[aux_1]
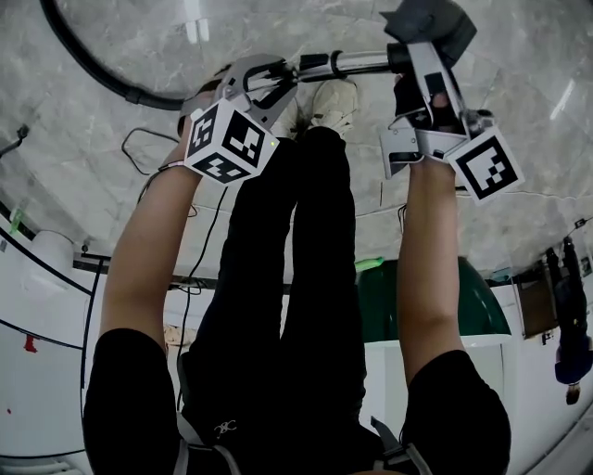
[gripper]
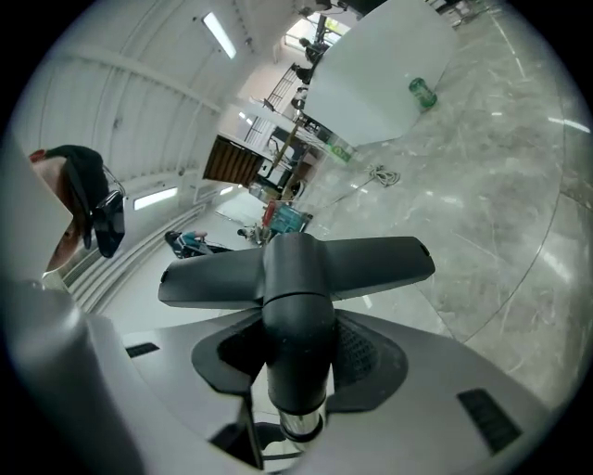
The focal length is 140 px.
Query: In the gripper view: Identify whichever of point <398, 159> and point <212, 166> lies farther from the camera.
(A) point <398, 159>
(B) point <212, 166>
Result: B
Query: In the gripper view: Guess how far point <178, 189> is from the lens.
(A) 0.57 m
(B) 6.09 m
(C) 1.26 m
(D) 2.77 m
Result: D
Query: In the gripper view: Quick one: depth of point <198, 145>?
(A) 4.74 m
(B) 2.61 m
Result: B
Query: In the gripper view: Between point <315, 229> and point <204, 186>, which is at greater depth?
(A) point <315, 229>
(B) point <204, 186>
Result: B
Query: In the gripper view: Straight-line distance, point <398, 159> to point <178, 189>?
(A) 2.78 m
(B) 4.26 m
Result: B
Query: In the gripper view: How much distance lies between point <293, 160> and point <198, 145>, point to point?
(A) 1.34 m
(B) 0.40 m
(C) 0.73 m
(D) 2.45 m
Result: D
